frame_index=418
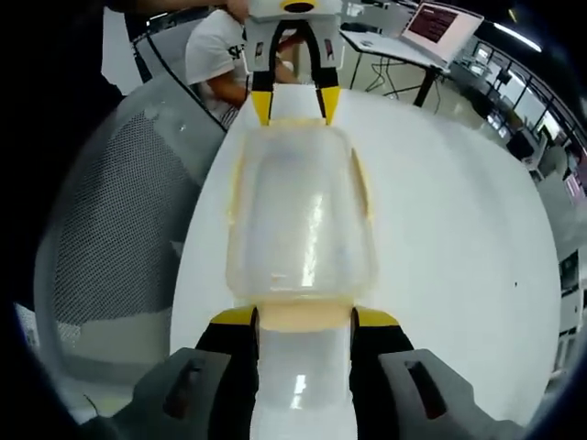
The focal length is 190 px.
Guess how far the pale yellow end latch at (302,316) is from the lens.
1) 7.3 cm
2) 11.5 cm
2

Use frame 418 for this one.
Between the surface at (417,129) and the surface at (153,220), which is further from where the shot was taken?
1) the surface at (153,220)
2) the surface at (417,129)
2

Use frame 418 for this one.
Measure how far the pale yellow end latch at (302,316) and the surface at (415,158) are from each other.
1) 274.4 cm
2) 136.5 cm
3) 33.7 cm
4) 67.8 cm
3

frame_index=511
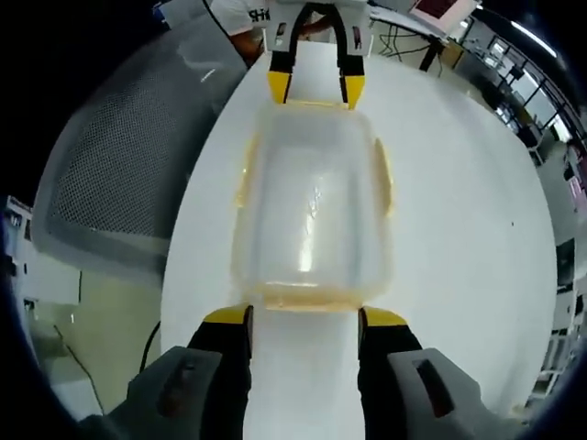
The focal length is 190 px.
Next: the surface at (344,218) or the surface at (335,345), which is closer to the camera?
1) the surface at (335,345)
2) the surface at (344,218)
1

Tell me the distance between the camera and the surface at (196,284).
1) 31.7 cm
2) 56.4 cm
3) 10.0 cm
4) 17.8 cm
4

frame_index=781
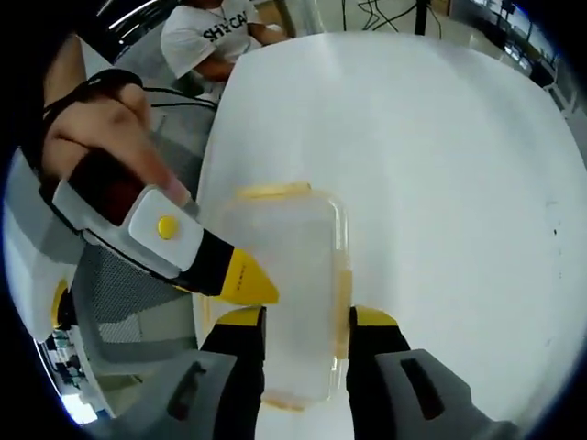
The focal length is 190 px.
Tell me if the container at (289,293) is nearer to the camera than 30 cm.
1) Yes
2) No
1

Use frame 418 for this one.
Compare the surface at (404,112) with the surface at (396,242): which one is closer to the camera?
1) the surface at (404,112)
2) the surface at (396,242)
2

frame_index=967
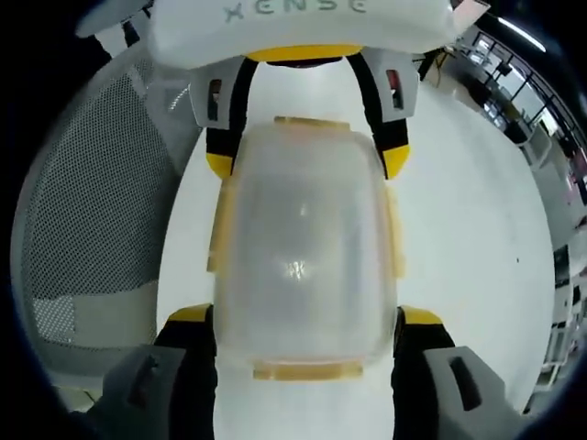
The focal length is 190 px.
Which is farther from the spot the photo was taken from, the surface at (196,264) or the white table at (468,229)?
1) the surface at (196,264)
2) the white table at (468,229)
2

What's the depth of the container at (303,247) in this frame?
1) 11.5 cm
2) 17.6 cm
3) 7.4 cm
2

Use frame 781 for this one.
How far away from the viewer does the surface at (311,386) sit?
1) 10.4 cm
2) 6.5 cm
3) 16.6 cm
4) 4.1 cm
3

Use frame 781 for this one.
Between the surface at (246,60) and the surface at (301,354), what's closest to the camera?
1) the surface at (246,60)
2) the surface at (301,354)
2

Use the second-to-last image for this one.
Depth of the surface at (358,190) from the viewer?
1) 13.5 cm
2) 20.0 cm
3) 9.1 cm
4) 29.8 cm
2

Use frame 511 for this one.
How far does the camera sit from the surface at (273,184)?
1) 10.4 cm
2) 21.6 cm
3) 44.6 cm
2

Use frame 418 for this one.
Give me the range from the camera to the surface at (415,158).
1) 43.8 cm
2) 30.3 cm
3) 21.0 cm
2

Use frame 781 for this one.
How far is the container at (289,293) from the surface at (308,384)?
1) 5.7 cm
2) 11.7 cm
2

